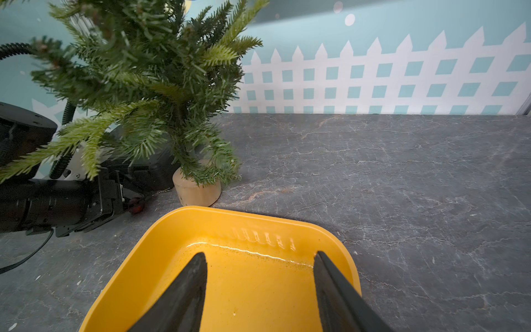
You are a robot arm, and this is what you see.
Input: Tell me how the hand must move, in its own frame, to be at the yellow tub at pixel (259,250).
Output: Left: 5 millimetres, down: 133 millimetres and forward: 118 millimetres.
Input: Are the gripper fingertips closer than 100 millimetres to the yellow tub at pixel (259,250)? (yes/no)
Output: No.
